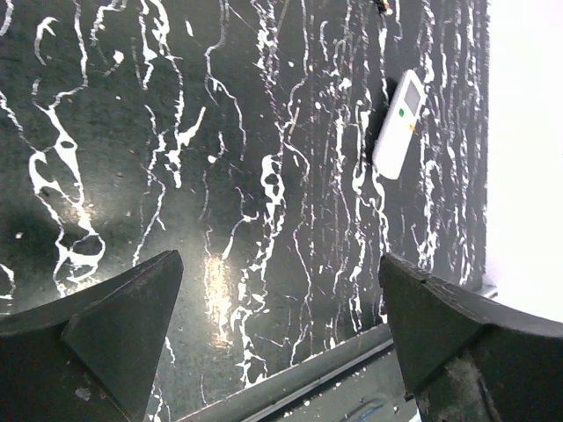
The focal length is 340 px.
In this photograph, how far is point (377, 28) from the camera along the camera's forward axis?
1.338 feet

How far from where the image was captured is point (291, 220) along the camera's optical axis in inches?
12.76

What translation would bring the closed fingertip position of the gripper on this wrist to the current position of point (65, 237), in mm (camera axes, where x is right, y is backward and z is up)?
(-127, -52, 5)

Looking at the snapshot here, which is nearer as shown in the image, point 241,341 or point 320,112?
point 241,341

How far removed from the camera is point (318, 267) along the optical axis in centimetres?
35.3

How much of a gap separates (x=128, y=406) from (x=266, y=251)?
20.9cm

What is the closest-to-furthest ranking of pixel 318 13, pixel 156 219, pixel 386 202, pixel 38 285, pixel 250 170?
pixel 38 285, pixel 156 219, pixel 250 170, pixel 318 13, pixel 386 202

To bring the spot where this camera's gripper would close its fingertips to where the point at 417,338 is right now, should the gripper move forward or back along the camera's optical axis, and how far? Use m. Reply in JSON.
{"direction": "back", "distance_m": 0.042}

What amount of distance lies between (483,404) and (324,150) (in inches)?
11.70

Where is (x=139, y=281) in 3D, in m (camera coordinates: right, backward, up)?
(-0.044, -0.106, -0.021)

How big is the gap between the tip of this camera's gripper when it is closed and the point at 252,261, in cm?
14.9

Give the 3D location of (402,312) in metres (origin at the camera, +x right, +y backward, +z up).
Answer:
(0.042, -0.121, -0.035)

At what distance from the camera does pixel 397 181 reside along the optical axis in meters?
0.45

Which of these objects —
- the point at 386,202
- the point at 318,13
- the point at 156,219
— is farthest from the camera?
the point at 386,202

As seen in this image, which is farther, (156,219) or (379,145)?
(379,145)

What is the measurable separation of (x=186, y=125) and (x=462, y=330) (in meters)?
0.22

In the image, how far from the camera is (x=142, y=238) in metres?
0.23

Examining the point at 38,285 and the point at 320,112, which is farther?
the point at 320,112

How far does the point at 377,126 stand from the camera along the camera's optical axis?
0.41m

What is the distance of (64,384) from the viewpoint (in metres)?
0.07

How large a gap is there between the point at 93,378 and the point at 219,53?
0.25 metres

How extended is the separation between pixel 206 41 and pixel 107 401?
24.7cm

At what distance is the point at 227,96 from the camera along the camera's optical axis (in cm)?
27.2

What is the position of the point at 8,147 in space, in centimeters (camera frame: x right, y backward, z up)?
(-14.7, -18.1, 3.6)

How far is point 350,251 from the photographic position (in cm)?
38.8

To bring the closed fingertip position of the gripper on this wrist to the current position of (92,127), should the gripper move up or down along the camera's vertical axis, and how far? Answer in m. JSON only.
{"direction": "up", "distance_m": 0.073}

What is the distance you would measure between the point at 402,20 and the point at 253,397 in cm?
47.8
